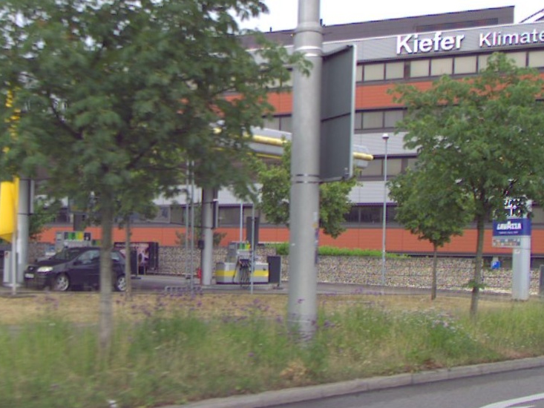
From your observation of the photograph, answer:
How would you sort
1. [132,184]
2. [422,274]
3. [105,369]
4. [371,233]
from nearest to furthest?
1. [105,369]
2. [132,184]
3. [422,274]
4. [371,233]

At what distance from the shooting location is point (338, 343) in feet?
38.3

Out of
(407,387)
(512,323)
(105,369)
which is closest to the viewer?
(105,369)

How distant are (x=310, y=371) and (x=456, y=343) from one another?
407cm

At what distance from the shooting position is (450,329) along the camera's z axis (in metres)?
13.4

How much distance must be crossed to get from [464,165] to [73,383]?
10.1m

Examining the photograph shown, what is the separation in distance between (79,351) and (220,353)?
2164 mm

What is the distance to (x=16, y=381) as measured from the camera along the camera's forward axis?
7.14m

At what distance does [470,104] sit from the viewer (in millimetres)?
15329

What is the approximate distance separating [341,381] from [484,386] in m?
2.22

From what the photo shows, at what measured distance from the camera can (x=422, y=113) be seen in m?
16.2

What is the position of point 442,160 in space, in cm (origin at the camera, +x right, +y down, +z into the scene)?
(331, -80, 1585)

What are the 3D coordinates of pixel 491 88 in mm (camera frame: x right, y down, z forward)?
(4340, -2217, 16456)

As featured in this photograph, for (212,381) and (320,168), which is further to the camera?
(320,168)

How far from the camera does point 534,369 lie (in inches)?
522

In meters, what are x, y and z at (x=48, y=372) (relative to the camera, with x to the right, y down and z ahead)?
(-2.44, 1.78, 7.75)

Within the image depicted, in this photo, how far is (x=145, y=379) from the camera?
26.5 ft

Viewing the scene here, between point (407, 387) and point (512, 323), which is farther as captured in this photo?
point (512, 323)

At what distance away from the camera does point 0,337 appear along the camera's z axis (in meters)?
8.48

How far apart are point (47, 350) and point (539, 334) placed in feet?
37.1

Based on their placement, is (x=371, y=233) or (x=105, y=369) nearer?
(x=105, y=369)

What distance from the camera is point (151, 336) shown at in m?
8.82

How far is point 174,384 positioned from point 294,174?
4.90 meters
